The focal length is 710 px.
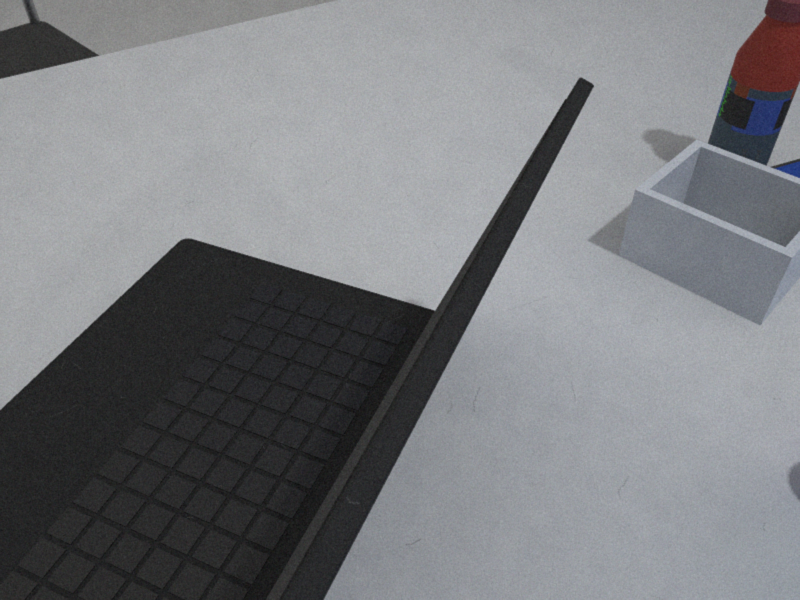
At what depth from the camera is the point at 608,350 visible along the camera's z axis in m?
0.47

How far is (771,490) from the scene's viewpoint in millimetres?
390

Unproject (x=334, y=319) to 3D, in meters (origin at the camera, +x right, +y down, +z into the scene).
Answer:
(-0.043, 0.013, 0.472)

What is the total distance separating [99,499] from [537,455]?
0.24 metres

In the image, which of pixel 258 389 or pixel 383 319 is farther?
pixel 383 319

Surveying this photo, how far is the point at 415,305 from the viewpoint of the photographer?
0.48 metres

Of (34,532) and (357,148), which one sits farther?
(357,148)

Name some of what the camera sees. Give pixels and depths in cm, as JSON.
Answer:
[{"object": "laptop", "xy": [229, 422], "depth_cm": 41.2}]

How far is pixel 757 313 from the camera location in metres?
0.48

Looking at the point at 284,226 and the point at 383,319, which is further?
the point at 284,226

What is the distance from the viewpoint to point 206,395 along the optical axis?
42.7cm

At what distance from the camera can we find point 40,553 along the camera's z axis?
0.35 m

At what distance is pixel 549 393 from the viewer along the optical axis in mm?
441

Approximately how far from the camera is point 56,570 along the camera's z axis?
13.73 inches

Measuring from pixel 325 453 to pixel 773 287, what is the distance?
0.30 metres

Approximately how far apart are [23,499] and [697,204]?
1.652 ft

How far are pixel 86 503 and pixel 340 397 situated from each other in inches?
5.77

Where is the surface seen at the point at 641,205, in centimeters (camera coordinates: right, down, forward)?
(16.8, -6.6, 49.8)
